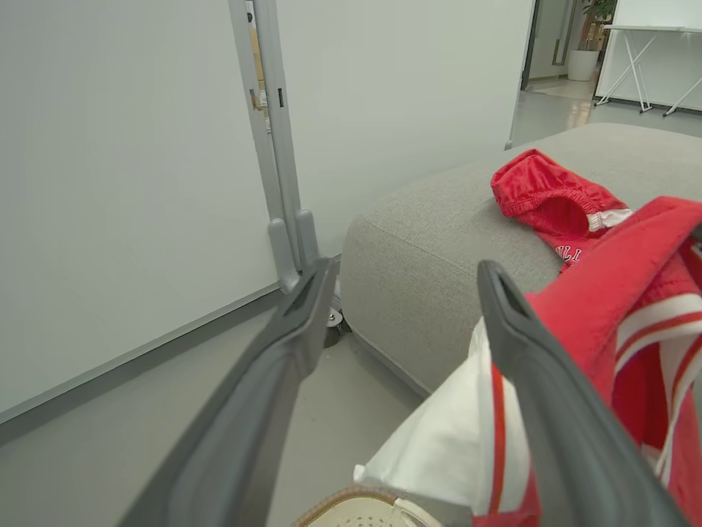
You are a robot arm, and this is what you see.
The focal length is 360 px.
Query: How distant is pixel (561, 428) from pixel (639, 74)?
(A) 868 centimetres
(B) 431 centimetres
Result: B
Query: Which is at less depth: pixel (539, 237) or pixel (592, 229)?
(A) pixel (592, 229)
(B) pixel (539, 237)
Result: A
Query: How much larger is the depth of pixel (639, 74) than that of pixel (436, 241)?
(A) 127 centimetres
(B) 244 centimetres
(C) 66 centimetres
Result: B
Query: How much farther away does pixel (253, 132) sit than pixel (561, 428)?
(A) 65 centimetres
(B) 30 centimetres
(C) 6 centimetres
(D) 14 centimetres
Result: A
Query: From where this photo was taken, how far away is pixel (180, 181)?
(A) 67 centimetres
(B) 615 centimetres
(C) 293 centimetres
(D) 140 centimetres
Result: A
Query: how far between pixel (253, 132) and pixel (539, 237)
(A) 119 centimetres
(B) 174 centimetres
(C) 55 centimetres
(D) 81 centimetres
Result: C
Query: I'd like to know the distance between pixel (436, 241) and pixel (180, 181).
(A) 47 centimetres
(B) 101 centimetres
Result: A
